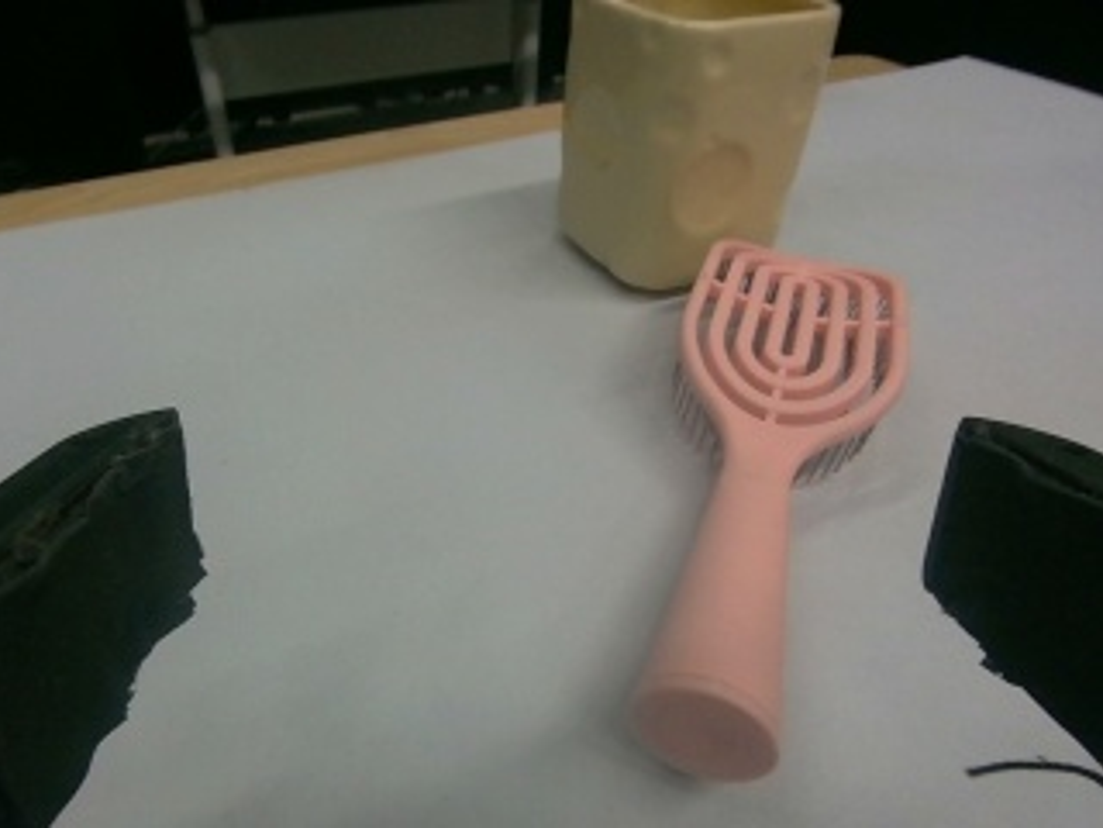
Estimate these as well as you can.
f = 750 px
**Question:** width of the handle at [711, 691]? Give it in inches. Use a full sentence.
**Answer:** For the handle at [711, 691], the width is 1.1 inches.

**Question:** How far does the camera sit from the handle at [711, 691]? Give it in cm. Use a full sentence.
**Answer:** The estimated depth of the handle at [711, 691] from the camera is 15.1 centimetres.

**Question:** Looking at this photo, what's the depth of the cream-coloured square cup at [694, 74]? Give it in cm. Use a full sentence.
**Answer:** The camera sees the cream-coloured square cup at [694, 74] at a depth of 26.2 centimetres.

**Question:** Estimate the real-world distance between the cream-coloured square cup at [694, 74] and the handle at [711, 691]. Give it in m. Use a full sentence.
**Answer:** Measured in 3D, the distance from the cream-coloured square cup at [694, 74] to the handle at [711, 691] is 0.210 metres.

